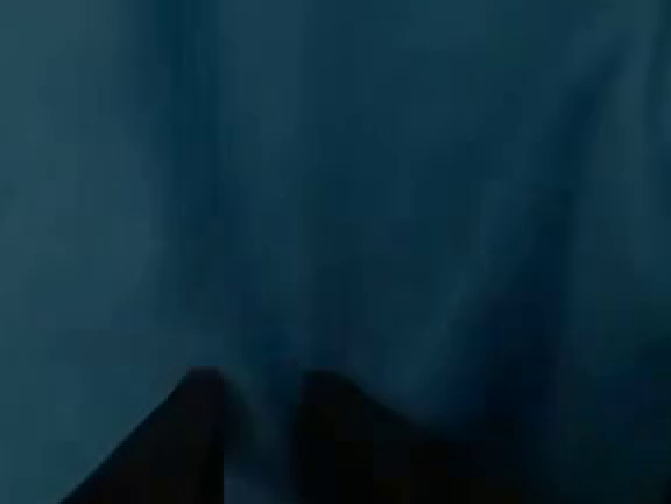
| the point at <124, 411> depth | 12cm. |
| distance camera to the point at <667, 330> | 11cm. |
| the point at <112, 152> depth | 12cm. |
